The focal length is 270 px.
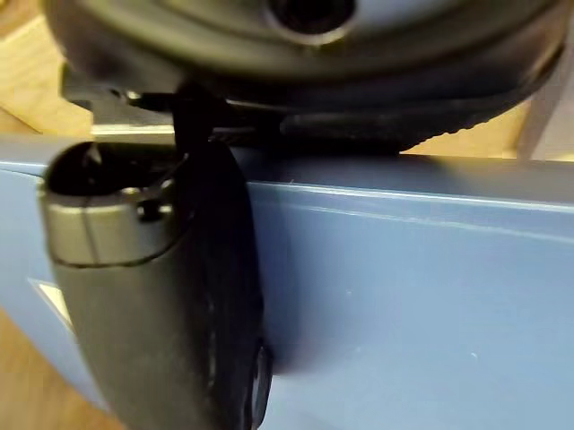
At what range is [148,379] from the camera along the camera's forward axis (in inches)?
2.52

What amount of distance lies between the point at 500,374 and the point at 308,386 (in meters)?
0.074

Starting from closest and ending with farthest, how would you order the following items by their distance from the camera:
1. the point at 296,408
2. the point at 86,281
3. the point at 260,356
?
the point at 86,281 < the point at 260,356 < the point at 296,408

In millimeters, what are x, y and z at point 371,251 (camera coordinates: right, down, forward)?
(23, 9, 76)

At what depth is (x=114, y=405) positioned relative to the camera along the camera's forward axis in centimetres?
7.0

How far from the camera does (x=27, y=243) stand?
15.1 cm

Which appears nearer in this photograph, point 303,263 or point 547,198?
point 547,198

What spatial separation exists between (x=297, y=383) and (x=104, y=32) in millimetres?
138

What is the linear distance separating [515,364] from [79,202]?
122mm

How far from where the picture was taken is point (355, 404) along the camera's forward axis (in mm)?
118

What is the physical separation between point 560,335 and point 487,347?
18 millimetres

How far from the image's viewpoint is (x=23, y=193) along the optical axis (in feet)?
0.406

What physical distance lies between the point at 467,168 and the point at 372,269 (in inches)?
1.46

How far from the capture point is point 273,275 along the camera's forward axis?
0.302 feet

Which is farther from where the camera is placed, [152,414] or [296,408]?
[296,408]

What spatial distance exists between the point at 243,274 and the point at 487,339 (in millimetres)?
75

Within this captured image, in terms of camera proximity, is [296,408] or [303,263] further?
[296,408]

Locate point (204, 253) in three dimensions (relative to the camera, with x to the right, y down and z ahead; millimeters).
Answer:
(-19, 8, 60)

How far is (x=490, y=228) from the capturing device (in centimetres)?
6.3

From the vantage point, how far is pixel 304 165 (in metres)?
0.079

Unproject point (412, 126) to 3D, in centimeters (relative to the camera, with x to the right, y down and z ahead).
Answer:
(2.9, -2.3, 6.5)

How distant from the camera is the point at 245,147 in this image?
0.087 m

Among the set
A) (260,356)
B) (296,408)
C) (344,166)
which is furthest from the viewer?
(296,408)
